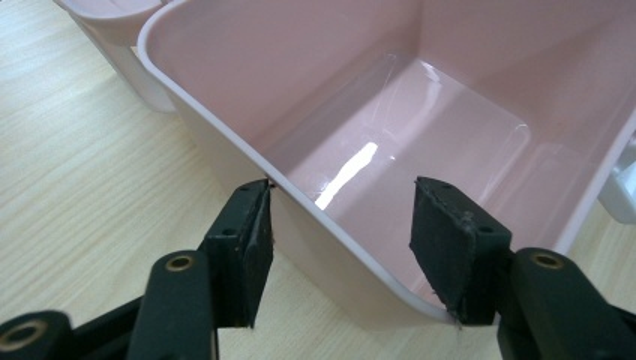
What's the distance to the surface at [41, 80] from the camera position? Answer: 28.2 cm.
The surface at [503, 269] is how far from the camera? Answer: 7.0 cm.
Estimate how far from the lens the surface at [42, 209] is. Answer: 22.5 cm.
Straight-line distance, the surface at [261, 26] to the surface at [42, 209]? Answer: 19.8 cm.
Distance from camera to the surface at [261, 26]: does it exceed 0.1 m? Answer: Yes.
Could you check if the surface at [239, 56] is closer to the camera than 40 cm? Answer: Yes.
